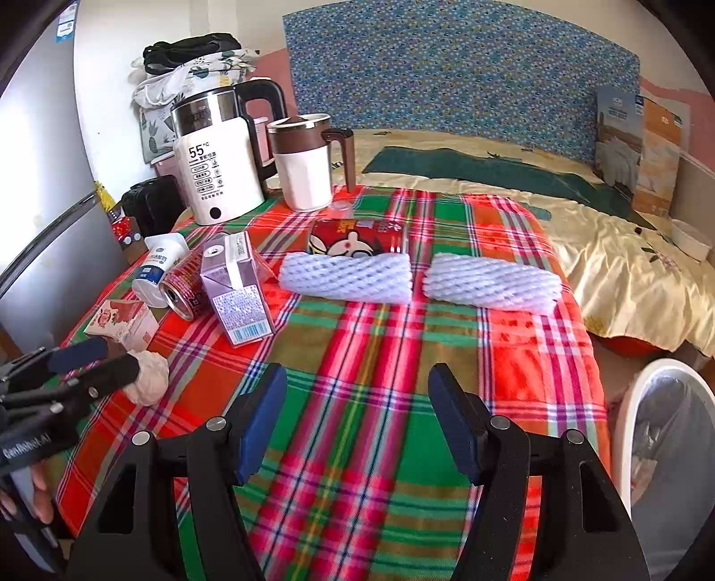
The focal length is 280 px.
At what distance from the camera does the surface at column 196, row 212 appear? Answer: 39.0cm.
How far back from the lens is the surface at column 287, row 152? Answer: 31.8cm.
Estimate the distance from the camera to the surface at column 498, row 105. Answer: 94.9cm.
